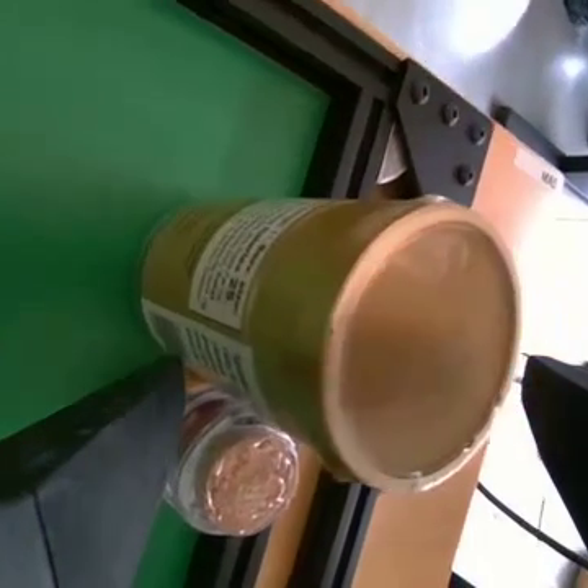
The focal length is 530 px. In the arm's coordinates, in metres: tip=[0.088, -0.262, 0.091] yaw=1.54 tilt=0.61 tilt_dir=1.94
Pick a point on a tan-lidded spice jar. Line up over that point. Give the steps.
Tan-lidded spice jar: pixel (414, 351)
Spot straight below the gripper: (357, 382)
Gap right in the image ~ 0.004 m
Gap up in the image ~ 0.008 m
Image right, in the arm's axes = (cos(yaw), sin(yaw)) = (cos(1.54), sin(1.54)) = (0.031, 1.000)
Image up, in the arm's axes = (-sin(yaw), cos(yaw)) = (-1.000, 0.031)
Move = gap right * image right + gap up * image up = 0.004 * (0.031, 1.000) + 0.008 * (-1.000, 0.031) = (-0.008, 0.004) m
Target = tip + move = (0.088, -0.262) + (-0.008, 0.004) = (0.080, -0.258) m
Length of the move = sqrt((-0.008)**2 + 0.004**2) = 0.009 m
Lined up to begin with (within 0.02 m)? 0.009 < 0.02, so yes
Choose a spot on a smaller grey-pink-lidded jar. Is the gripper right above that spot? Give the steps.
Smaller grey-pink-lidded jar: pixel (247, 477)
Spot straight below the gripper: (357, 382)
Gap right in the image ~ -0.006 m
Gap up in the image ~ -0.037 m
Image right, in the arm's axes = (cos(yaw), sin(yaw)) = (cos(1.54), sin(1.54)) = (0.031, 1.000)
Image up, in the arm's axes = (-sin(yaw), cos(yaw)) = (-1.000, 0.031)
Move = gap right * image right + gap up * image up = -0.006 * (0.031, 1.000) + (-0.037) * (-1.000, 0.031) = (0.037, -0.007) m
Target = tip + move = (0.088, -0.262) + (0.037, -0.007) = (0.125, -0.269) m
Length of the move = sqrt(0.037**2 + (-0.007)**2) = 0.038 m
Lined up (within 0.02 m)? 0.038 >= 0.02, so no
